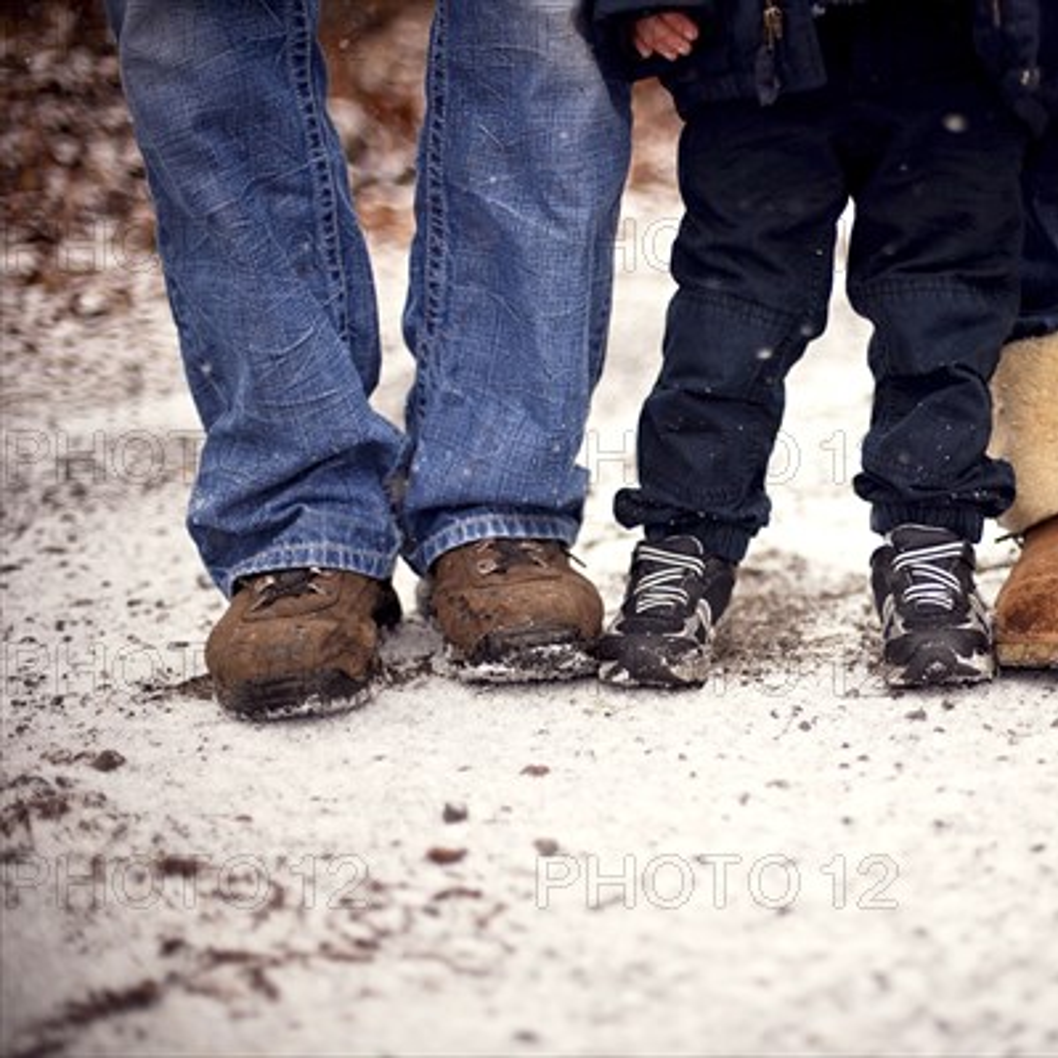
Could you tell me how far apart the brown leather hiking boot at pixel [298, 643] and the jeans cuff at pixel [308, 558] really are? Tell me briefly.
approx 0.08 meters
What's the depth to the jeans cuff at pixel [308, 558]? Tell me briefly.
Somewhere near 1.31 meters.
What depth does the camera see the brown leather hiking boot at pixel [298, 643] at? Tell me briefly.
Maybe 1.25 meters.
